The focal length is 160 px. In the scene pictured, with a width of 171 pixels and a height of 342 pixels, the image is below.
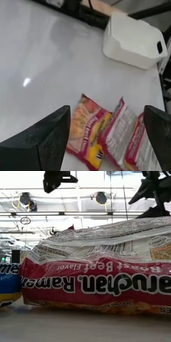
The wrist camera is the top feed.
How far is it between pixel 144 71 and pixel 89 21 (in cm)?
25.5

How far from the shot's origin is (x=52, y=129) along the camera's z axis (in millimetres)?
72

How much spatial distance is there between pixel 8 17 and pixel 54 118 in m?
0.46

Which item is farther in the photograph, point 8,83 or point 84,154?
point 8,83

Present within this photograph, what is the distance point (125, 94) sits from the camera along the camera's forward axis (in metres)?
0.45

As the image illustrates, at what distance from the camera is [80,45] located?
493 millimetres

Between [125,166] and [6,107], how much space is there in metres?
0.27

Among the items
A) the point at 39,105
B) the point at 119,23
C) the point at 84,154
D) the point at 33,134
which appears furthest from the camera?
the point at 119,23

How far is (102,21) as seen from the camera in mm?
556

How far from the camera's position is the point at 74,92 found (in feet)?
1.32

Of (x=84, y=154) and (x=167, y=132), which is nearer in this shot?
(x=167, y=132)

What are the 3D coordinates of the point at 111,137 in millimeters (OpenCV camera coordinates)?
(50, 100, 304)

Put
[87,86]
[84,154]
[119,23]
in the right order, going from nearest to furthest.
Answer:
[84,154]
[87,86]
[119,23]

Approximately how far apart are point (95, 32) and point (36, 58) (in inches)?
9.32

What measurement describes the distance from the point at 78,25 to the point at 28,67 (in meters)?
0.24

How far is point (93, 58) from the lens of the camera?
48.4 centimetres

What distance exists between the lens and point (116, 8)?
67.6 cm

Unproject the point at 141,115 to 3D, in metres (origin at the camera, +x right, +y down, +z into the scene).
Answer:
(0.127, 0.067, 0.352)

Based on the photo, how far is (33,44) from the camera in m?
0.43

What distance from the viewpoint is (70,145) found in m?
0.31

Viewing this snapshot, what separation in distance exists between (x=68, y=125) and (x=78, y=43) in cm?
42.6

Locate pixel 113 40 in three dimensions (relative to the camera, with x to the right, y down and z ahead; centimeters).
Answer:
(8.1, -12.7, 44.8)

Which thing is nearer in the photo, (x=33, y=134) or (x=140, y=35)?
(x=33, y=134)
